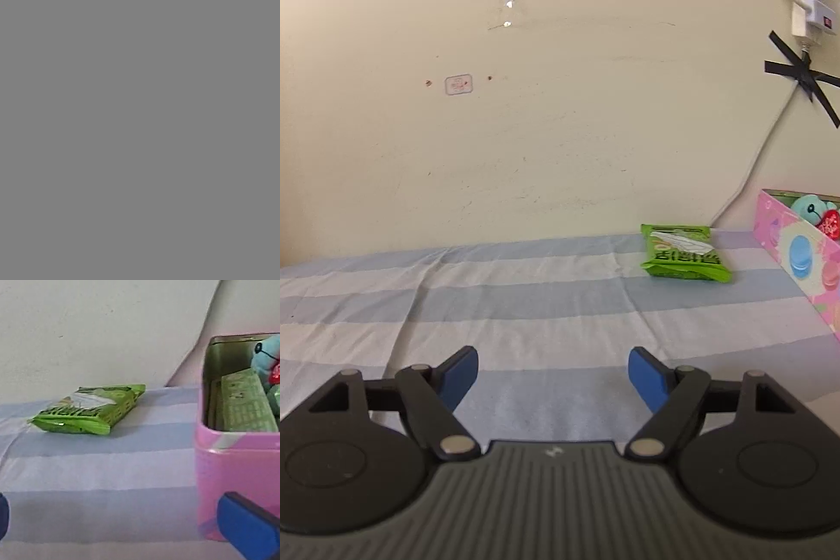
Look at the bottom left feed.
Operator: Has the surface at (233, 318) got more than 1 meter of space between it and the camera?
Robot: nope
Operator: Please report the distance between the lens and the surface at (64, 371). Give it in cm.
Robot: about 51.0 centimeters
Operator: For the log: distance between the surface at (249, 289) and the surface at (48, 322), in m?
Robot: about 0.271 meters
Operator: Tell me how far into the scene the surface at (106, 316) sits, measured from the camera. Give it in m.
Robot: about 0.478 meters
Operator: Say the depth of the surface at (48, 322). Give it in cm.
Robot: about 48.3 centimeters
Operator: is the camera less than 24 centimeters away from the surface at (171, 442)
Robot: nope
